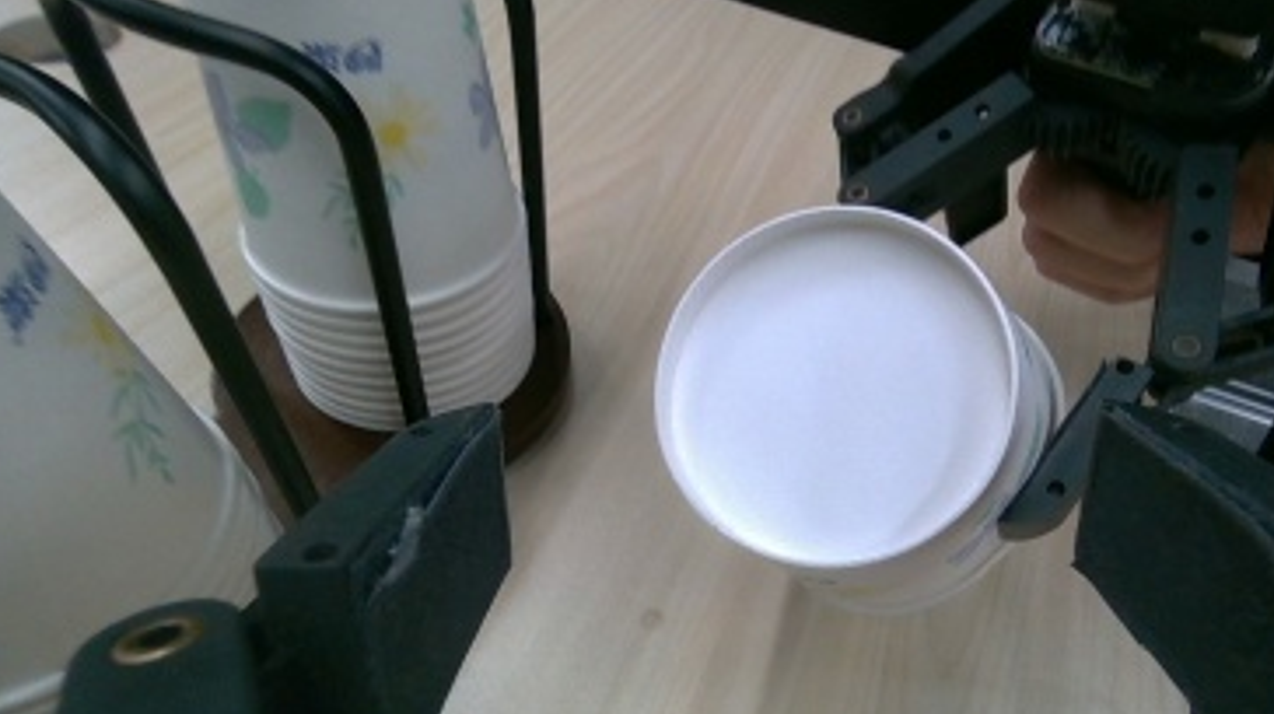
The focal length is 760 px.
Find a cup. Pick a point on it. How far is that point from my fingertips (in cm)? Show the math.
Where the fingertips would meet: pixel (790, 439), depth ≈ 11.2 cm
Cup: pixel (845, 414), depth ≈ 11.3 cm
Ahead = object depth - fingertip depth = 11.3 - 11.2 = 0.1 cm
Right of the fingertips ≈ 0.8 cm
Down from the fingertips ≈ -0.4 cm
Straight-line distance = sqrt(ahead^2 + right^2 + down^2) = sqrt(0.1^2 + 0.8^2 + (-0.4)^2) = 0.9 cm
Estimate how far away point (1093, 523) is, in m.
0.089
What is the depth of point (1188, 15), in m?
0.151
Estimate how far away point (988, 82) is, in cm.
18.3
